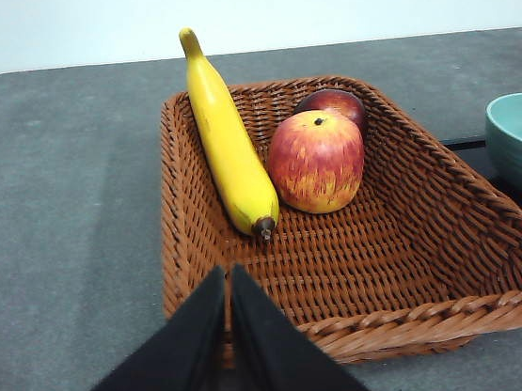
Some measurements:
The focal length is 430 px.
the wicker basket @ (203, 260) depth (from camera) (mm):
250
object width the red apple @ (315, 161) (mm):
70
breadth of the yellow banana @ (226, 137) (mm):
39
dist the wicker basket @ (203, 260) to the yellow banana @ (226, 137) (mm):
117
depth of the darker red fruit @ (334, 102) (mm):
351
